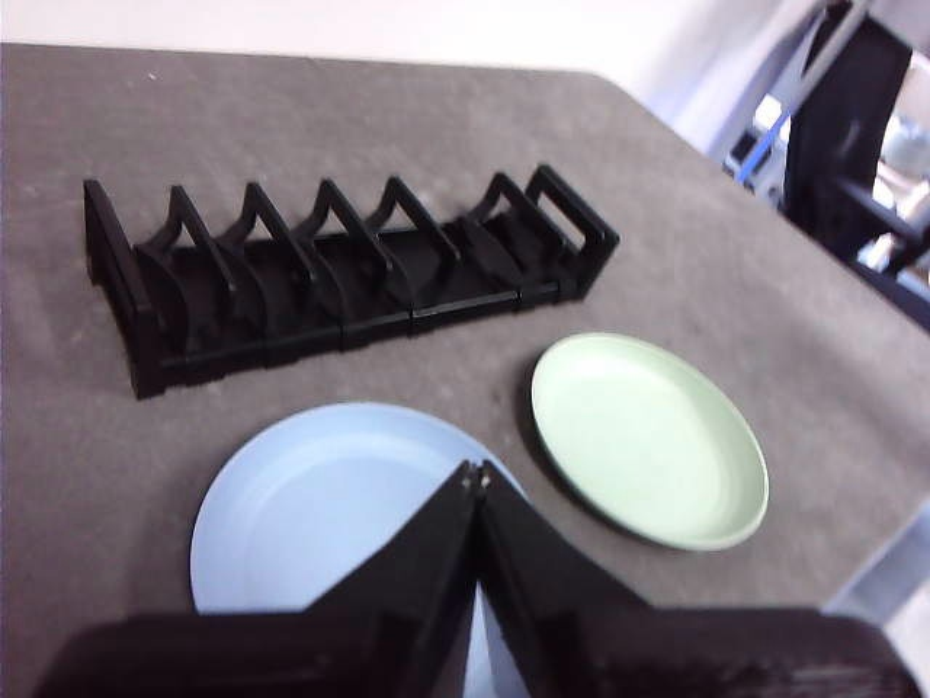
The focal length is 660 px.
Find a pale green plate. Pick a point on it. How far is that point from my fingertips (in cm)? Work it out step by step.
Where the fingertips would meet: at (475, 483), depth ~ 13.3 cm
Pale green plate: at (647, 439), depth ~ 53.3 cm
Forward = object depth - fingertip depth = 53.3 - 13.3 = 40.0 cm
Right of the fingertips ~ 13.8 cm
Down from the fingertips ~ 4.6 cm
Straight-line distance = sqrt(forward**2 + right**2 + down**2) = sqrt(40.0**2 + 13.8**2 + 4.6**2) = 42.6 cm
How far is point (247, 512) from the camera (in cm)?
37.3
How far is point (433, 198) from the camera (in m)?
0.676
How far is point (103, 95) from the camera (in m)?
0.602
